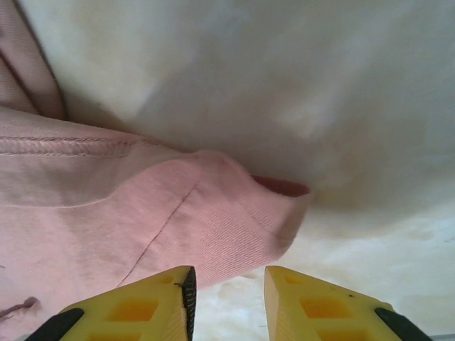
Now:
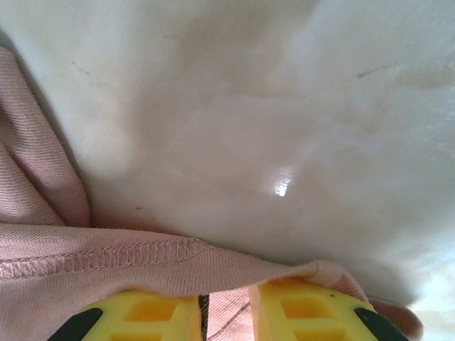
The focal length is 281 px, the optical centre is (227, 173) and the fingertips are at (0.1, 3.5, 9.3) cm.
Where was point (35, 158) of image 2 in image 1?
[13, 48]
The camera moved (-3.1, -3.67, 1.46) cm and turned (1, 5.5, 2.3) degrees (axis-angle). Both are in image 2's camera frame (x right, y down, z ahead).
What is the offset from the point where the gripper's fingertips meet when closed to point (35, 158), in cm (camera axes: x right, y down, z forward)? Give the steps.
Match in image 1: (13, 48)
Lens distortion: small
With the camera's turn undone = (13, 48) rotated by (-1, -5.5, -2.3) degrees = (-37, 53)
Shift in y = 53 - 158 = -105 px
Pixels from centre = 53 - 173 = -120 px
Depth = (focal length * move down - pixels from centre * move ahead) / shift = (281 * (-3.67) - (-120) * 1.46) / (-105) = (-1031.27 - (-175.2)) / (-105) = -856.07 / (-105) = 8.2 cm
Right of the camera = (x - centre x) * depth / focal length = (35 - 227) * 8.2 / 281 = -5.6 cm
Down from the camera = (y - centre y) * depth / focal length = (158 - 173) * 8.2 / 281 = -0.4 cm
Offset = (right, down, depth) - fingertips = (-5.6, -0.4, 8.2) - (0.1, 3.5, 9.3) = (-5.7, -3.9, -1.1) cm
Between the fingers? no
